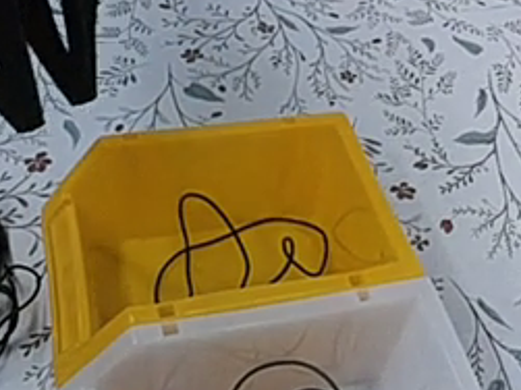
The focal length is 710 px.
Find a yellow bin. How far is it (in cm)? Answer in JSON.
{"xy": [291, 181], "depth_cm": 42.3}
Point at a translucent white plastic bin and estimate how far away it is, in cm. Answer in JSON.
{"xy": [389, 343], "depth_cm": 33.6}
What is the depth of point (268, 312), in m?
0.308
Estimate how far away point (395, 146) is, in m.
0.506
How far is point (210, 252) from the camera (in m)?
0.424
